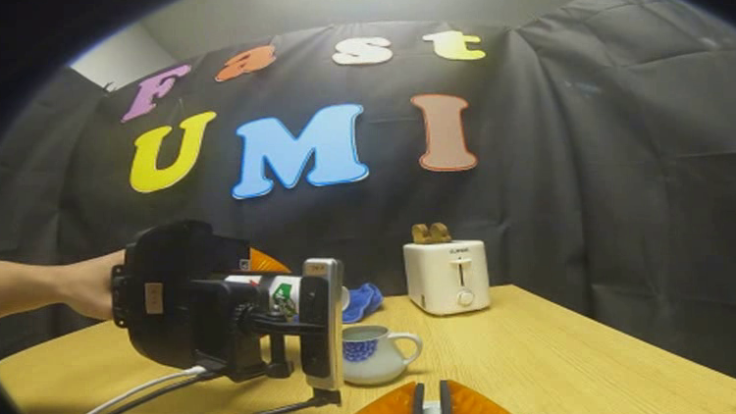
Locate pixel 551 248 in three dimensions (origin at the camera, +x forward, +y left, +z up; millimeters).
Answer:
(668, -477, -98)

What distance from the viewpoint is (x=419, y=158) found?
2.568 ft

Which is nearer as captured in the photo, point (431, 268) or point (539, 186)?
point (431, 268)

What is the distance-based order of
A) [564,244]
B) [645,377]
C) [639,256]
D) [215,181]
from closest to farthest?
[645,377]
[639,256]
[564,244]
[215,181]

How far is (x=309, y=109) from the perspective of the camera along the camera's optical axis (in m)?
0.831

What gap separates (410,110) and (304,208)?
1.396 ft

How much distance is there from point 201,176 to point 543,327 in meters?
1.023

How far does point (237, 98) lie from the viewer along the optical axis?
2.871ft

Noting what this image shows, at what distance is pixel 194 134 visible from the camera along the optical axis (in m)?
0.863

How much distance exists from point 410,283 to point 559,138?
61.5 cm

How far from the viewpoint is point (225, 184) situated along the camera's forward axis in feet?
2.762

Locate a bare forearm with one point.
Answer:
(17, 287)

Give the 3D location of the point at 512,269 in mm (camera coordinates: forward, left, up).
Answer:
(724, -392, -177)

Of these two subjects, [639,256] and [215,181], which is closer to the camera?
[639,256]

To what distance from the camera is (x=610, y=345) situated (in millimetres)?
247

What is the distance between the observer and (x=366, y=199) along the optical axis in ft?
2.561

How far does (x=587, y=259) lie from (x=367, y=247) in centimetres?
58.9

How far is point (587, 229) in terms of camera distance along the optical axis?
0.612 meters
